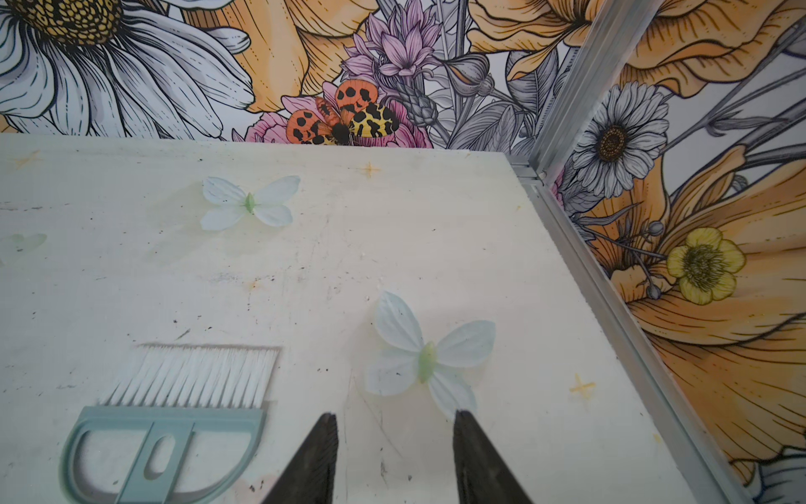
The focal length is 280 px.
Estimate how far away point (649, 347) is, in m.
0.29
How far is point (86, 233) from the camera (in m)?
0.26
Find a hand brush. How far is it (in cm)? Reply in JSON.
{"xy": [183, 389], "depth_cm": 19.4}
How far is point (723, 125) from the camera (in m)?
0.25
